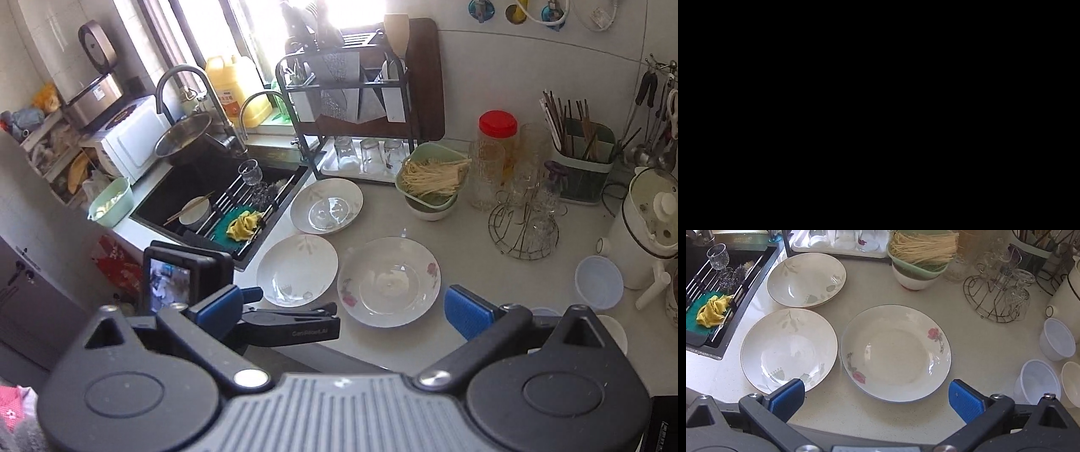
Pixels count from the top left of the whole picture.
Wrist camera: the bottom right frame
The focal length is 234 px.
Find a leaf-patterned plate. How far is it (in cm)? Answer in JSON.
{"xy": [788, 346], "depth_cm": 43.6}
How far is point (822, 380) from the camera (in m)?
0.405
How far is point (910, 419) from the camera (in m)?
0.374
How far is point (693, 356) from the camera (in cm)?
39.5
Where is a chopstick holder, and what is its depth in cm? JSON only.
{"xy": [1030, 234], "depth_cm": 52.4}
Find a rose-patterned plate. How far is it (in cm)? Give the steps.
Position in the image: (896, 352)
Opposite edges: (839, 353), (951, 353)
Size in pixels = 951 - 839 = 112 px
True size: about 20.5 cm
Depth = focal length * true size / size in pixels = 234 * 20.5 / 112 = 42.8 cm
